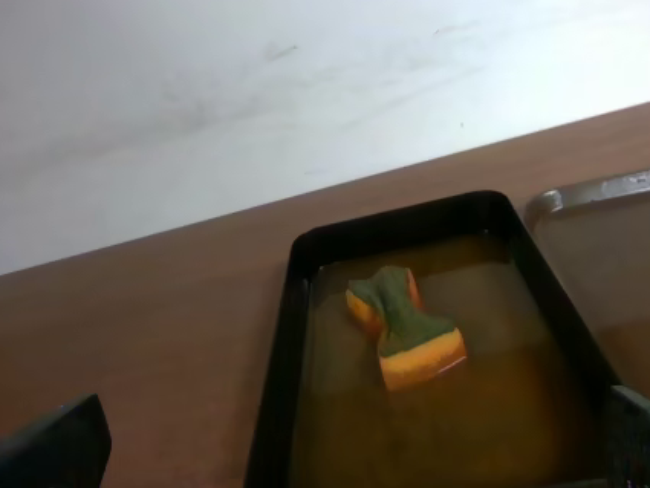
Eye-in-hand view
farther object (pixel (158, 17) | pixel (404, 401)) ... Pixel (158, 17).
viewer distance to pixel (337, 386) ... 13 in.
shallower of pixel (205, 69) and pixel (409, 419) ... Pixel (409, 419).
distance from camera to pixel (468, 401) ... 11 in.
